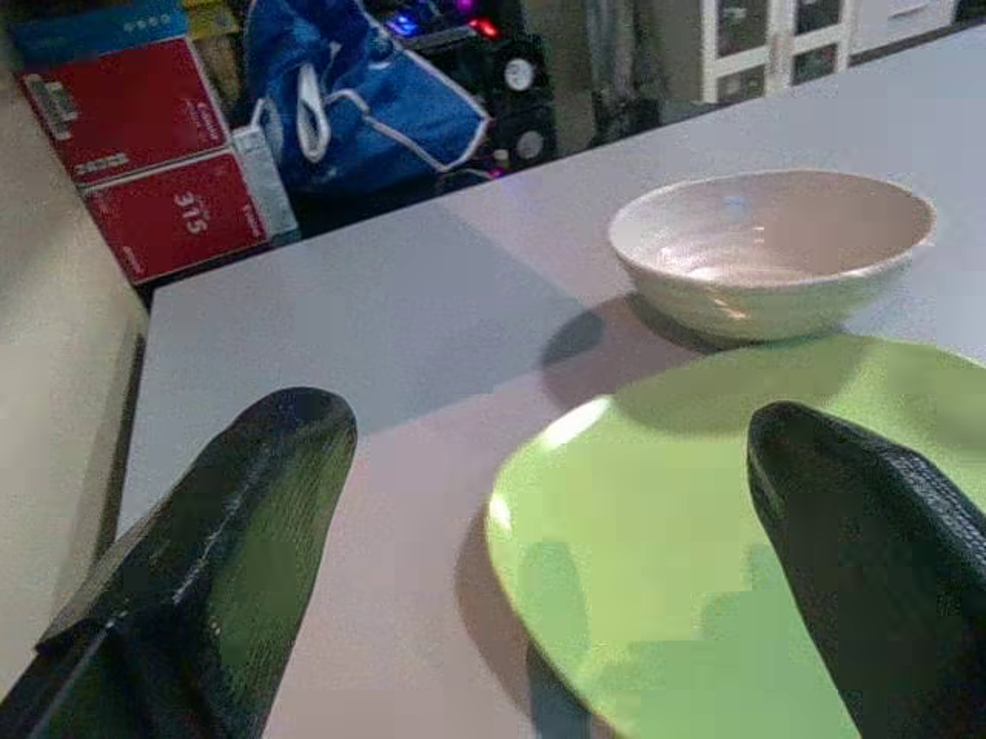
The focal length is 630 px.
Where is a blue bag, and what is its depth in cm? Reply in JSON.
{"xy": [361, 119], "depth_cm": 73.8}
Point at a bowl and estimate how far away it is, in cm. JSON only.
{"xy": [761, 254], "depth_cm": 38.2}
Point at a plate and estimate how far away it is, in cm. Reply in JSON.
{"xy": [638, 568], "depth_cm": 22.9}
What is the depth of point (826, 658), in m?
0.081
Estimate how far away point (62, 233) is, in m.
0.523
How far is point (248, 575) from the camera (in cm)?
6.7
